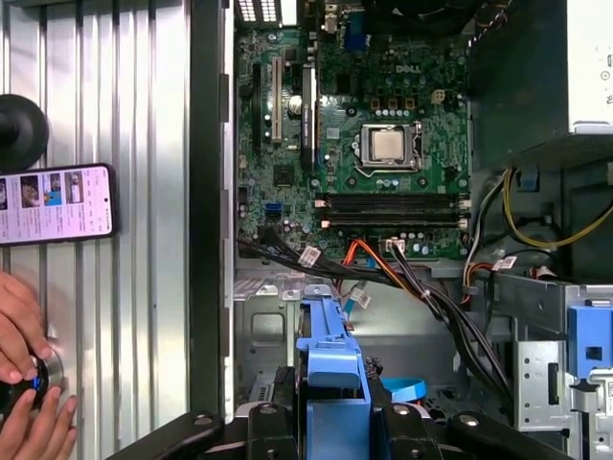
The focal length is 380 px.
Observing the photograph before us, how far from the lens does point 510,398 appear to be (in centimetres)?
28.6

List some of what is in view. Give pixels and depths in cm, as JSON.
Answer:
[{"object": "phone", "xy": [56, 203], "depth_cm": 39.8}]

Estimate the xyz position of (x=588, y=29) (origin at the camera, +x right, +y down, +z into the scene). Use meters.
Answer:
(0.197, -0.144, 0.262)

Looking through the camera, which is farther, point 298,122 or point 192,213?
point 298,122

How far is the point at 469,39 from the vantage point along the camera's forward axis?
399 mm

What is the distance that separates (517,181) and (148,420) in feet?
1.570

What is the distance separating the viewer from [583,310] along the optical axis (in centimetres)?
24.6

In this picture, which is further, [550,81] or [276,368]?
[276,368]

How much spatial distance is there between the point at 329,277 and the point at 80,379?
30.1cm

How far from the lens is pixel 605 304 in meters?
0.252

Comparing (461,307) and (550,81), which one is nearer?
(550,81)

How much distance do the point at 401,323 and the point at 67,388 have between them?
372 mm

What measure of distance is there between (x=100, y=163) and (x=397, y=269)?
0.324 metres

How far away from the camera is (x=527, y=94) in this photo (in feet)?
1.016

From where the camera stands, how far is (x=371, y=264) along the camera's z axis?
1.166 ft

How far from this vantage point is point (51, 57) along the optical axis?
1.360ft

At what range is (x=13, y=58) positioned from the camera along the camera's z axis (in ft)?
1.359

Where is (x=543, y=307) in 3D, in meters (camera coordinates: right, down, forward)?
(0.177, 0.053, 0.280)
